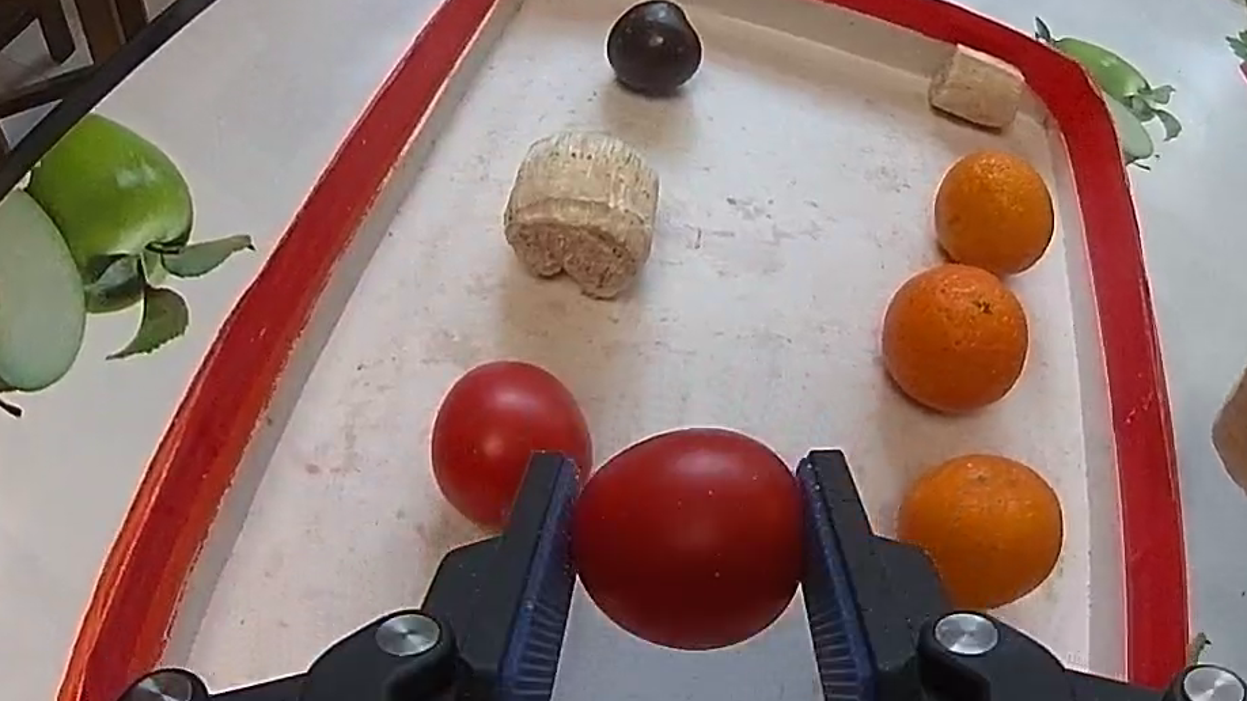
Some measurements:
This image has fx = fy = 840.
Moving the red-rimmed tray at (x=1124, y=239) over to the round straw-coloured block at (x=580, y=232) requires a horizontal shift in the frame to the left.
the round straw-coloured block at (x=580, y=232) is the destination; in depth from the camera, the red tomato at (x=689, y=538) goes farther
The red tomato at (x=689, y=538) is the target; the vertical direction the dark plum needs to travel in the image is down.
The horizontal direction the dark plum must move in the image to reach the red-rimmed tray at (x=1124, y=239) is right.
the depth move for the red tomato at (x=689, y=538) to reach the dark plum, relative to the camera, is farther
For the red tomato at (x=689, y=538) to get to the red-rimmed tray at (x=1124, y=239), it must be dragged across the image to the right.
